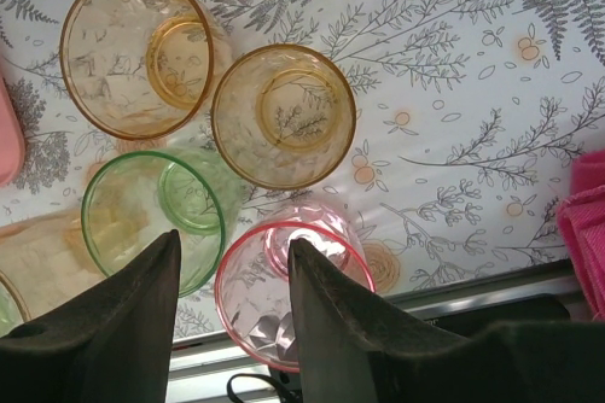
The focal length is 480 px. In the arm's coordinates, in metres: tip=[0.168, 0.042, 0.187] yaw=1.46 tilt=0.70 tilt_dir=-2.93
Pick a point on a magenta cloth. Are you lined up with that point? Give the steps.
Magenta cloth: at (599, 223)
Spot straight below the gripper: (289, 179)
Offset right in the picture ≈ 0.155 m
Offset up in the picture ≈ -0.017 m
Picture right, in the arm's axes = (cos(yaw), sin(yaw)) = (cos(1.46), sin(1.46)) = (0.111, 0.994)
Picture up, in the arm's axes = (-sin(yaw), cos(yaw)) = (-0.994, 0.111)
Move = offset right * picture right + offset up * picture up = 0.155 * (0.111, 0.994) + (-0.017) * (-0.994, 0.111) = (0.034, 0.152) m
Target = tip + move = (0.168, 0.042) + (0.034, 0.152) = (0.202, 0.194) m
Length of the move = sqrt(0.034^2 + 0.152^2) = 0.156 m
Lined up (within 0.02 m)? 0.156 >= 0.02, so no
